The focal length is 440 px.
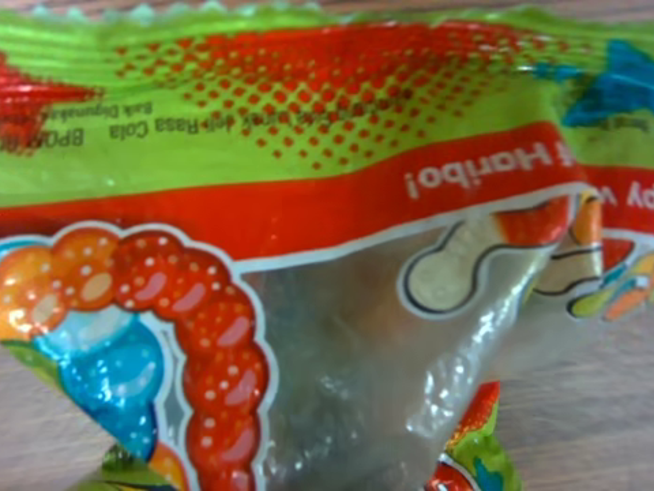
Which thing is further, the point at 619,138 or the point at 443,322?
the point at 619,138

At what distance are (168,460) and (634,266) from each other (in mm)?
101

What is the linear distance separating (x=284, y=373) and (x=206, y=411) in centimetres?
1.3

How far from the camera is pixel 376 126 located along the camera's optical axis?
92mm

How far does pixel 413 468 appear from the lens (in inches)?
2.79

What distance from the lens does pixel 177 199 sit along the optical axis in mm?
81

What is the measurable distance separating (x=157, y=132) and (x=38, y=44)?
0.090 ft

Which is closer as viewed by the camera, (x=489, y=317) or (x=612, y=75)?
(x=489, y=317)

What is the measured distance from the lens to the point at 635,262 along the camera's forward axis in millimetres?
98

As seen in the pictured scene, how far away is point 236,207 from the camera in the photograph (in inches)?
3.23

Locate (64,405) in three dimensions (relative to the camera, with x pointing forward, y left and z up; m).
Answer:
(0.108, 0.066, -0.040)

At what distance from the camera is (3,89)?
0.083 m

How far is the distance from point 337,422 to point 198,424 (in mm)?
22

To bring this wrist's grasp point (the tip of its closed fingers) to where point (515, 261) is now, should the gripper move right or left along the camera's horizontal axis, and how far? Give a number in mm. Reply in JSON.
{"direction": "right", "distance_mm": 39}

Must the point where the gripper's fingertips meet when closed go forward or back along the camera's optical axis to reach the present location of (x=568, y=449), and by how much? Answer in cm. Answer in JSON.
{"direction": "forward", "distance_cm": 3.7}

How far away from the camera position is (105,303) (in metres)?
0.072

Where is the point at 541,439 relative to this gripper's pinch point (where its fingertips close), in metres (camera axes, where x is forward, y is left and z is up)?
(0.034, -0.066, -0.022)

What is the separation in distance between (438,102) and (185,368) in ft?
0.237

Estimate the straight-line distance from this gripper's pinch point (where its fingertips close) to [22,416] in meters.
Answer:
0.074

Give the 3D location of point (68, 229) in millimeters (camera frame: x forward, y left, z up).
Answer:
(77, 46, 3)

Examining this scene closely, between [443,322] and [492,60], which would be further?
[492,60]

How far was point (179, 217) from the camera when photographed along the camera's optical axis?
8.0cm

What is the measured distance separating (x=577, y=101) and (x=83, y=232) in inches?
4.16

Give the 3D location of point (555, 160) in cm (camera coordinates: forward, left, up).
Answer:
(9.2, -4.7, 1.7)

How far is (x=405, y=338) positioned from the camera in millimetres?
75
